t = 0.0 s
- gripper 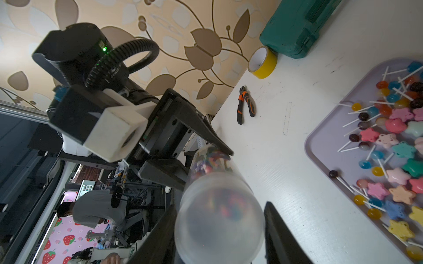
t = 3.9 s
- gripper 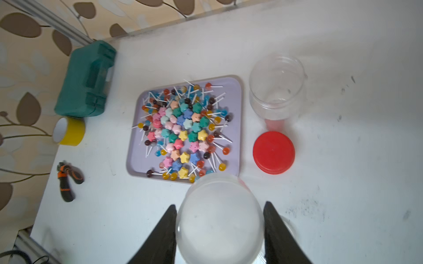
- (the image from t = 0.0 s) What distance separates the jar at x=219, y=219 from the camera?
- 8.9cm
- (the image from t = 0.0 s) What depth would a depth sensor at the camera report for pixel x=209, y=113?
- 80.4cm
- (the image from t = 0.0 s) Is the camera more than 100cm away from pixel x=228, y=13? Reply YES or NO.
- NO
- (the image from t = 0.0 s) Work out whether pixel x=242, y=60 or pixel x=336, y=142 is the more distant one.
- pixel x=242, y=60
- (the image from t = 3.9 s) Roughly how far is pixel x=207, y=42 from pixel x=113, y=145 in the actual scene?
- 39.4cm
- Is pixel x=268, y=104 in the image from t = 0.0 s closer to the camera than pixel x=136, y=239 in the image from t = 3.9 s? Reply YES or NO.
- NO
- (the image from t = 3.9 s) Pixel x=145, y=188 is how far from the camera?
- 36.7cm
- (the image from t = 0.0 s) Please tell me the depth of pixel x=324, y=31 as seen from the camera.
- 37.1cm
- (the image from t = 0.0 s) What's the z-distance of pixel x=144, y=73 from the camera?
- 61.8cm
